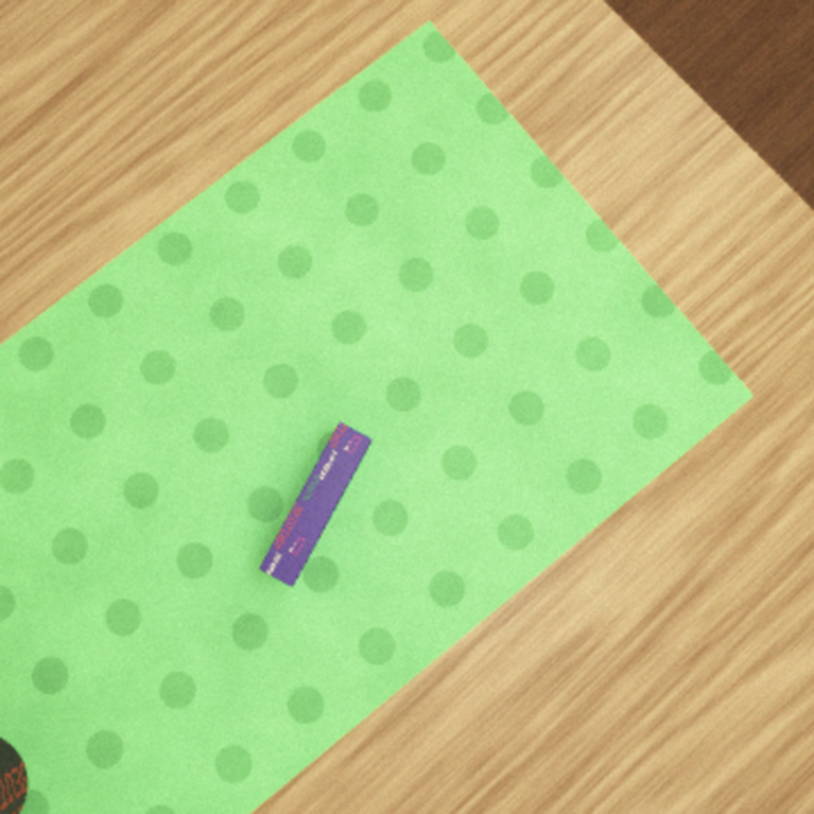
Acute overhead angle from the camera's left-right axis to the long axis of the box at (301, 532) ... 62 deg
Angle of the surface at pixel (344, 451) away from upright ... 90 deg
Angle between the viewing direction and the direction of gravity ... 8 deg
